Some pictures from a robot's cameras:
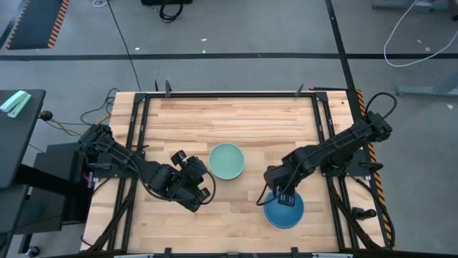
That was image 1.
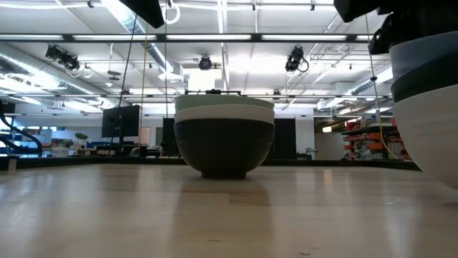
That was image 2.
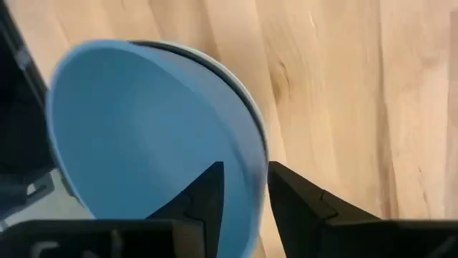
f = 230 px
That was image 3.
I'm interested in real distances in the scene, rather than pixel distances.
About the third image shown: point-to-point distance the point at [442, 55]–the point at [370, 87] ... 55 mm.
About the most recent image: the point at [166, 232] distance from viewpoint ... 35 mm.
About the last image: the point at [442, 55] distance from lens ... 185 mm.
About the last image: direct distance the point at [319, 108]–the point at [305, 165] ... 61 mm.
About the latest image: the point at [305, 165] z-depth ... 240 mm.
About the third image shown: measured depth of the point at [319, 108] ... 217 mm.
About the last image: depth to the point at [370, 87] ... 202 mm.
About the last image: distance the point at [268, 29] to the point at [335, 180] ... 164 mm.
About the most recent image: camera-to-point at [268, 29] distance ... 201 mm.
